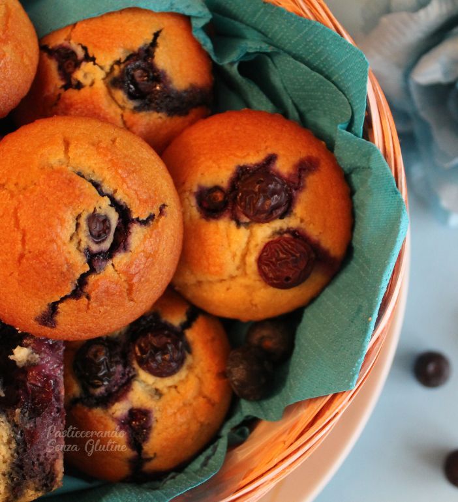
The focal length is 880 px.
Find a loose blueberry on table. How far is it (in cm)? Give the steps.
Position in the image: (432, 369)
Edge pixels: (415, 360), (448, 377)
Size in pixels = √((448 − 415)² + (377 − 360)²) = 37 px
Real size ≈ 1.3 cm
Distance from the camera = focal length × real size ÷ size in pixels = 880 × 1.3 ÷ 37 = 30.9 cm
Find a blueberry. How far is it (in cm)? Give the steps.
Position in the image: (286, 262)
Edge pixels: (259, 274), (312, 249)
Size in pixels = √((312 − 259)² + (274 − 249)²) = 59 px
Real size ≈ 1.6 cm
Distance from the camera = focal length × real size ÷ size in pixels = 880 × 1.6 ÷ 59 = 23.9 cm
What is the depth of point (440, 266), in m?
0.339
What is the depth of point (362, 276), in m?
0.254
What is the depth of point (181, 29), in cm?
27.1
